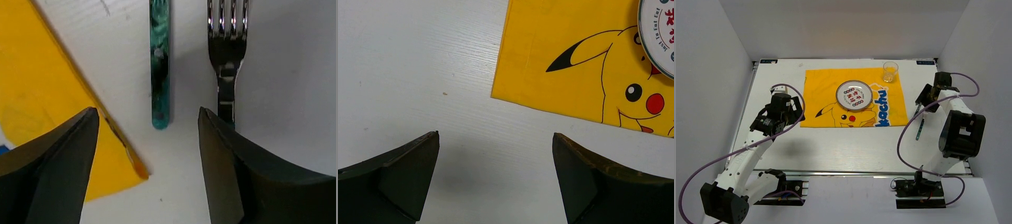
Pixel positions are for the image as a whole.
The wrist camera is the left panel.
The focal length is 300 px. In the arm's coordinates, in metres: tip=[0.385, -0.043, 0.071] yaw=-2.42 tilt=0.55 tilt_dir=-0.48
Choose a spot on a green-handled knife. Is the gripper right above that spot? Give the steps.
Green-handled knife: at (158, 47)
Where the gripper would land: (168, 78)
Offset right in the image: about -0.006 m
Offset up in the image: about 0.020 m
Image right, in the arm's axes = (cos(yaw), sin(yaw)) = (cos(-2.42), sin(-2.42)) = (-0.751, -0.661)
Image up, in the arm's axes = (-sin(yaw), cos(yaw)) = (0.661, -0.751)
Move = offset right * image right + offset up * image up = -0.006 * (-0.751, -0.661) + 0.020 * (0.661, -0.751) = (0.018, -0.011) m
Target = tip + move = (0.385, -0.043) + (0.018, -0.011) = (0.403, -0.054) m
Distance to move = sqrt(0.018^2 + (-0.011)^2) = 0.021 m
Lined up (within 0.02 m)? 0.021 >= 0.02, so no
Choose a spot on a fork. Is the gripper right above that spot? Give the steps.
Fork: at (227, 51)
Where the gripper would land: (168, 78)
Offset right in the image: about 0.037 m
Offset up in the image: about 0.019 m
Image right, in the arm's axes = (cos(yaw), sin(yaw)) = (cos(-2.42), sin(-2.42)) = (-0.751, -0.661)
Image up, in the arm's axes = (-sin(yaw), cos(yaw)) = (0.661, -0.751)
Move = offset right * image right + offset up * image up = 0.037 * (-0.751, -0.661) + 0.019 * (0.661, -0.751) = (-0.015, -0.039) m
Target = tip + move = (0.385, -0.043) + (-0.015, -0.039) = (0.370, -0.082) m
Distance to move = sqrt((-0.015)^2 + (-0.039)^2) = 0.042 m
Lined up (within 0.02 m)? 0.042 >= 0.02, so no
